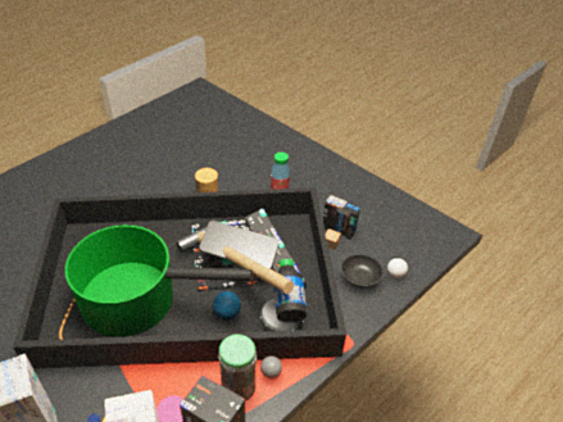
Q: How far is the bowl @ (362, 270) located from the box @ (213, 418) (cm)? Number only.
A: 51
Q: How far from the camera would you say the bottle @ (280, 172) is (cm)? Number only.
A: 129
Q: Work out how far the bowl @ (362, 270) is from the camera's viewpoint. Measure in cm. Number only.
A: 120
Q: is the cylinder @ (171, 414) closer than 40 centimeters to the camera
Return a boolean.
A: false
